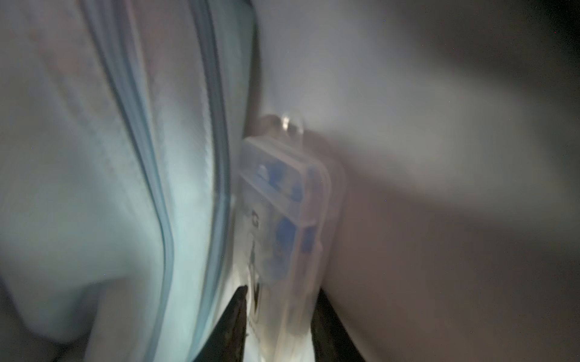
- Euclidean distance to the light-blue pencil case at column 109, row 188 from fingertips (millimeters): 85
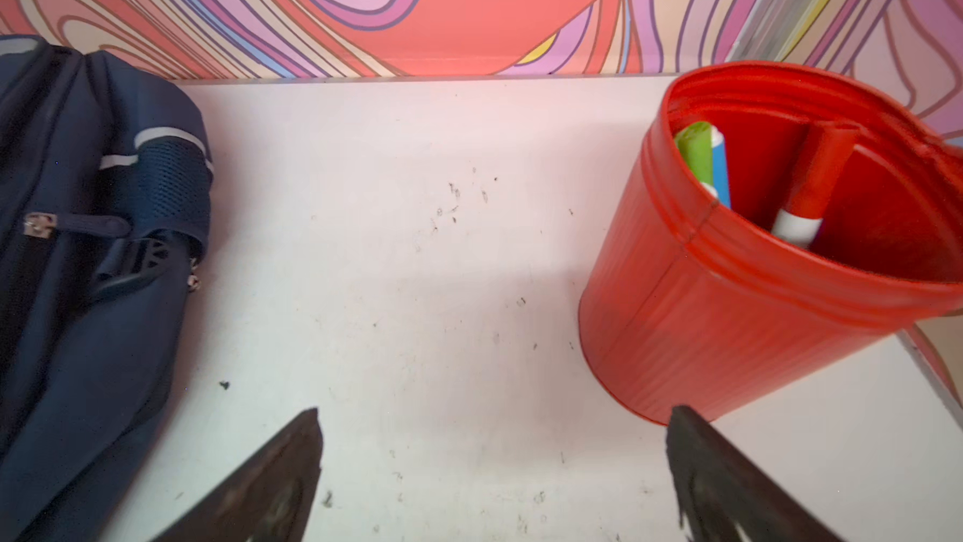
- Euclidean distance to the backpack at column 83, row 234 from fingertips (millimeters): 268
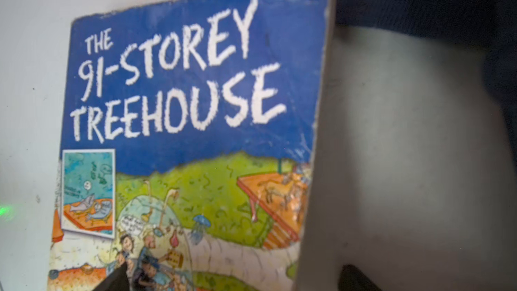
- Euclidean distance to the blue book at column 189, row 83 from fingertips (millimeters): 76
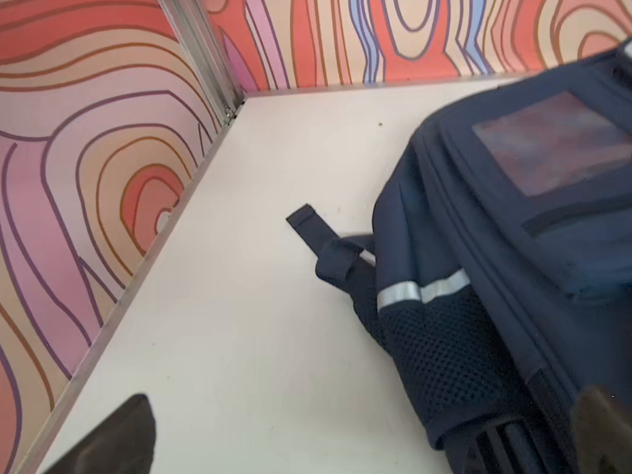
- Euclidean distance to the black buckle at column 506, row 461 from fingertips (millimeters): 117
